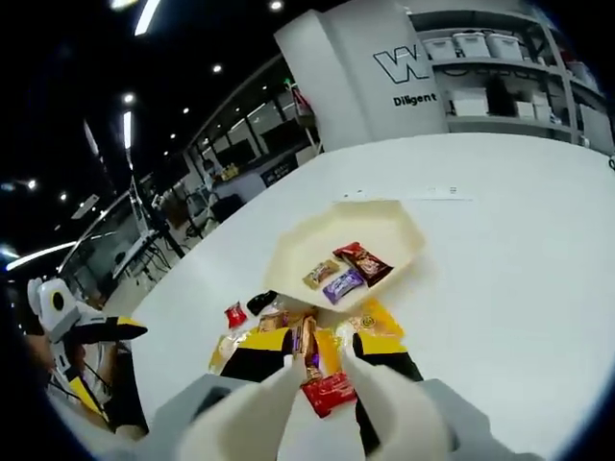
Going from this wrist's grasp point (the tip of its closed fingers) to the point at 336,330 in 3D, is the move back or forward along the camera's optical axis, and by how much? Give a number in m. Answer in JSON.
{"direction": "forward", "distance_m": 0.043}

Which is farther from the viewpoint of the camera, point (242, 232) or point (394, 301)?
point (242, 232)

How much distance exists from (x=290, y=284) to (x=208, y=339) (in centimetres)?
15.1

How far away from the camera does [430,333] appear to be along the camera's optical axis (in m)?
0.147

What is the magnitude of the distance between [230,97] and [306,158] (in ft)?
8.670

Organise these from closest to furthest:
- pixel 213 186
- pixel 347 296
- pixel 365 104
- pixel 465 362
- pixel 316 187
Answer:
pixel 465 362 → pixel 347 296 → pixel 316 187 → pixel 365 104 → pixel 213 186

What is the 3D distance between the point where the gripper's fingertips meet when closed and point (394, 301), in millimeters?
93

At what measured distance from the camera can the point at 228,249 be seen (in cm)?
47.0

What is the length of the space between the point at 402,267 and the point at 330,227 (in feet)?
0.585

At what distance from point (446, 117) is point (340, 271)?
1937 millimetres

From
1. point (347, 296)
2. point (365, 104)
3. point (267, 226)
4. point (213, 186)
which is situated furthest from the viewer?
point (213, 186)

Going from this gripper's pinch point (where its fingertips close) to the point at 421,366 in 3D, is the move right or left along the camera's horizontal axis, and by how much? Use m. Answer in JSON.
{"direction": "right", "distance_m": 0.072}

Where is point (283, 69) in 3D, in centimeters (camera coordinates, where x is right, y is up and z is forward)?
(-59.8, 289.2, 250.2)

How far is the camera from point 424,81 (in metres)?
1.527

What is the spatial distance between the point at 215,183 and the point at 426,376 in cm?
320.1

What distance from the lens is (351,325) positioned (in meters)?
0.170

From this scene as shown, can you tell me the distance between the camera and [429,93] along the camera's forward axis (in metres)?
1.603

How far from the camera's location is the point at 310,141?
246.4cm

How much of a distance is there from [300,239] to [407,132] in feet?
8.010

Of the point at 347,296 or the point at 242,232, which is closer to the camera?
the point at 347,296

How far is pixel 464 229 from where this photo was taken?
8.91 inches

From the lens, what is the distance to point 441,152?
0.492 metres

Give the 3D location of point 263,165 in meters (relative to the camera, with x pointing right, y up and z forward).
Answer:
(-0.617, 0.829, 2.100)

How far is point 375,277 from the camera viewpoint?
0.673 feet

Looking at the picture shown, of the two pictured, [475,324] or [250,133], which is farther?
[250,133]

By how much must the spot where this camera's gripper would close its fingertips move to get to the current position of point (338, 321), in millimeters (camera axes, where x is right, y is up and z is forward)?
(7, -21, 52)

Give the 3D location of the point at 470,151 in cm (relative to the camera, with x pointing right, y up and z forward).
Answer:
(44.6, 26.2, 43.3)
